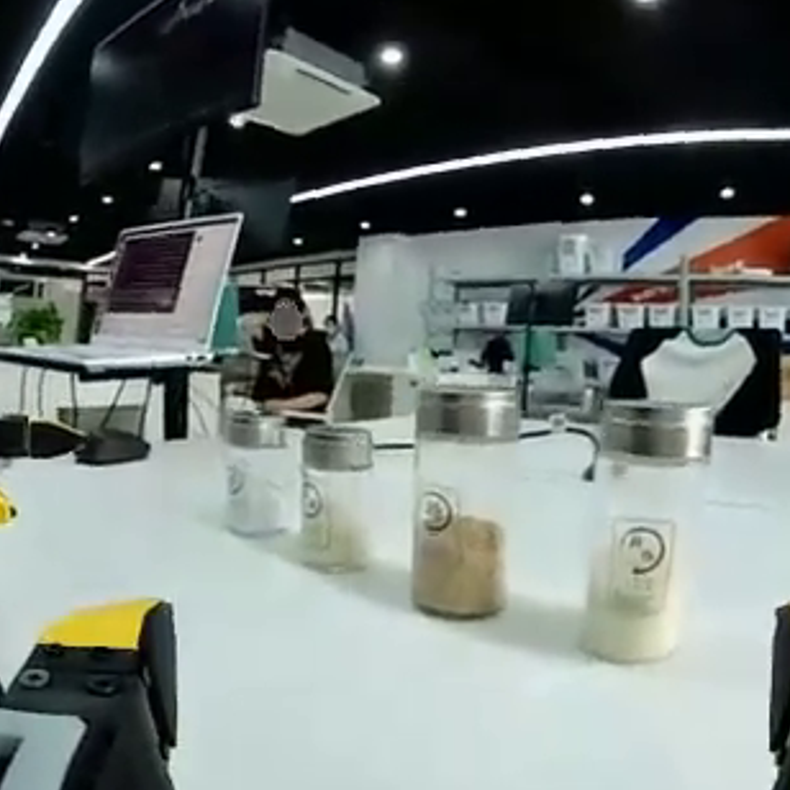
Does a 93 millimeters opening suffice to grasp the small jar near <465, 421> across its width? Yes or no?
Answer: yes
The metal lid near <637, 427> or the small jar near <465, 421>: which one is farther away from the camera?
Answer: Probably the small jar.
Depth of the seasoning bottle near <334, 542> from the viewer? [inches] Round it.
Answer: That's 12 inches.
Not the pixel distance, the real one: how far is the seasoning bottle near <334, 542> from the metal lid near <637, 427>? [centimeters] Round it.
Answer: Best guess: 20 centimeters.
